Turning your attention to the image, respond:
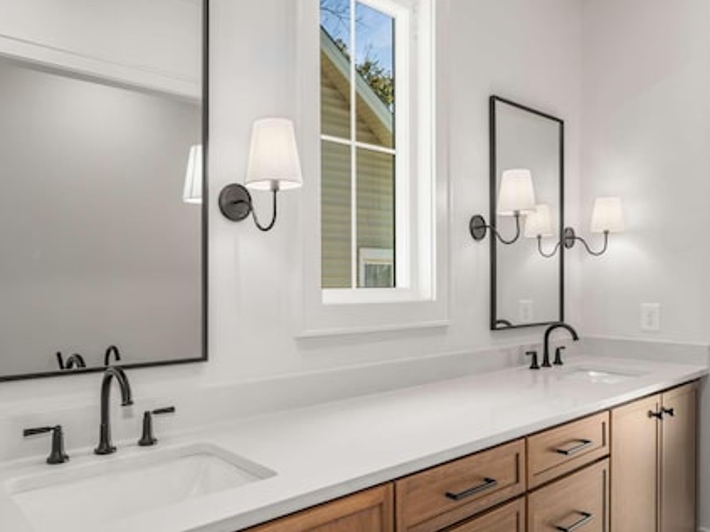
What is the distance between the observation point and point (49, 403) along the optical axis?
4.32ft

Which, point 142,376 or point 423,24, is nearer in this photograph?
point 142,376

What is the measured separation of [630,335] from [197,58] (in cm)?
232

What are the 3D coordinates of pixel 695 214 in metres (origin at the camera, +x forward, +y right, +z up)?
(2.76, 1.47, 0.22)

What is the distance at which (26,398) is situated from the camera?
1286 millimetres

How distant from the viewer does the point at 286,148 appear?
1.59 metres

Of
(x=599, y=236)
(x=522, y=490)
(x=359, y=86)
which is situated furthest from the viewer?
(x=599, y=236)

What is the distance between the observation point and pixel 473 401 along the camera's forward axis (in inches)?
76.3

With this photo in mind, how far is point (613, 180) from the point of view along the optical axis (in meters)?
3.02

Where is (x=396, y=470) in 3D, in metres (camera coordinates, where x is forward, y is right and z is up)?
(1.28, 0.09, -0.43)

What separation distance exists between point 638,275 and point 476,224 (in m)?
0.94

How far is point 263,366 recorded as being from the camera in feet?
5.72

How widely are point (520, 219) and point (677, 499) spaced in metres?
1.27

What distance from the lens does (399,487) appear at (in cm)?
129

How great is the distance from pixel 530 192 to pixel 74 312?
5.77 ft

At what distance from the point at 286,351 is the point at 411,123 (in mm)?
1035

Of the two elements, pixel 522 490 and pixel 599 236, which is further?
pixel 599 236

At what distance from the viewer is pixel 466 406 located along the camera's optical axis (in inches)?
73.3

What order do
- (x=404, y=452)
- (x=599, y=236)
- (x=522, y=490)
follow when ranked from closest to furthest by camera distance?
(x=404, y=452) → (x=522, y=490) → (x=599, y=236)

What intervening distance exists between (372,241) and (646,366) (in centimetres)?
142

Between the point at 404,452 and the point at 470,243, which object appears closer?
the point at 404,452

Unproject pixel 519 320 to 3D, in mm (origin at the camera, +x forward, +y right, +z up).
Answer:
(2697, 706, -241)

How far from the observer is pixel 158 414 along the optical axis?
1472 millimetres
